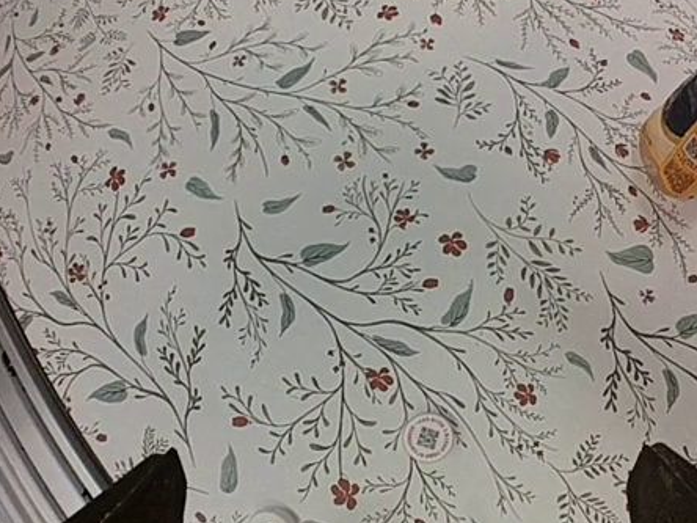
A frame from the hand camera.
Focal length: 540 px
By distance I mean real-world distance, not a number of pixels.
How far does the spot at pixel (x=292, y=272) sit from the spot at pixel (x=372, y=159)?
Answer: around 3.7 inches
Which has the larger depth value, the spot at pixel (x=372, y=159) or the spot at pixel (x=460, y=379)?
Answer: the spot at pixel (x=372, y=159)
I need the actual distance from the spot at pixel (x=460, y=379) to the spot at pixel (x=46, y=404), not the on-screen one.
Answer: around 11.5 inches
